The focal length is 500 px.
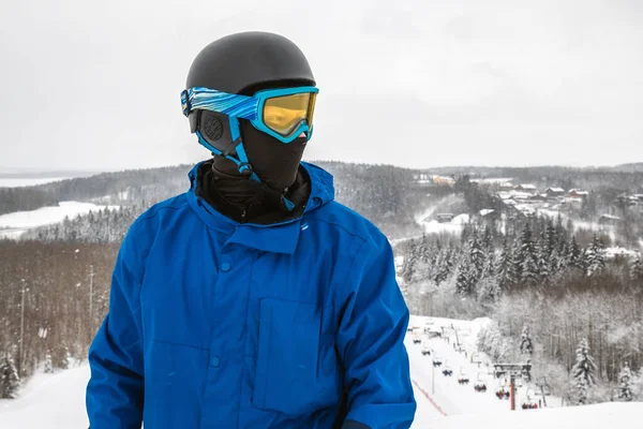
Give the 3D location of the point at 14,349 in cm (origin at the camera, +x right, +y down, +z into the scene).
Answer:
(-2763, 1210, 4494)

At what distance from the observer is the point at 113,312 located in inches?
52.9

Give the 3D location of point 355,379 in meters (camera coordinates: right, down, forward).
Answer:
(0.08, 0.40, 1.21)

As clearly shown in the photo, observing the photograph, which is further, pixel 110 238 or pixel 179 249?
pixel 110 238

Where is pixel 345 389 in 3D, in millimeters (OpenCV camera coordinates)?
(61, 440, 1255)

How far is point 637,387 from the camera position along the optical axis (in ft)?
133

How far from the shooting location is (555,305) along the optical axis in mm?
52906

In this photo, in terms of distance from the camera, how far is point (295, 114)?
1.34m

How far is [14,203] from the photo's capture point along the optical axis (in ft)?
251

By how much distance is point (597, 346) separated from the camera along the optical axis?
47625mm

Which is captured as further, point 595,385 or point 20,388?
point 595,385

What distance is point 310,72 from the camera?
4.57 feet

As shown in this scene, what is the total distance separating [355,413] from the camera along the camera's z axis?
114 centimetres

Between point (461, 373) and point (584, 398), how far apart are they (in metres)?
11.2

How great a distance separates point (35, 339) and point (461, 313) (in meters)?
47.0

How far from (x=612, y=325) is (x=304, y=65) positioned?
57545mm

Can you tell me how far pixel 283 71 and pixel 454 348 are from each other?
54.5 m

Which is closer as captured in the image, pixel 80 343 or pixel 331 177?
pixel 331 177

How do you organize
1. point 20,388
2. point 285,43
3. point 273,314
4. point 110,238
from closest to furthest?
point 273,314 < point 285,43 < point 20,388 < point 110,238

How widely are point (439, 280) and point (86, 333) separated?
42.8 m

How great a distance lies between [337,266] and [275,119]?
425mm

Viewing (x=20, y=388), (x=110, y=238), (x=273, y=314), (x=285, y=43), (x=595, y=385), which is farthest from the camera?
(x=110, y=238)

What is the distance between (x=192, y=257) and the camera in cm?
126
